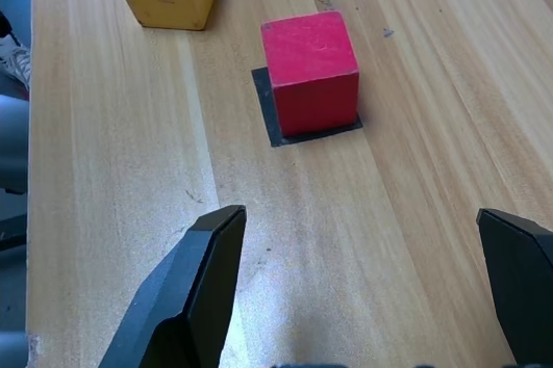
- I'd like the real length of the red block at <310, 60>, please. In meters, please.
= 0.056
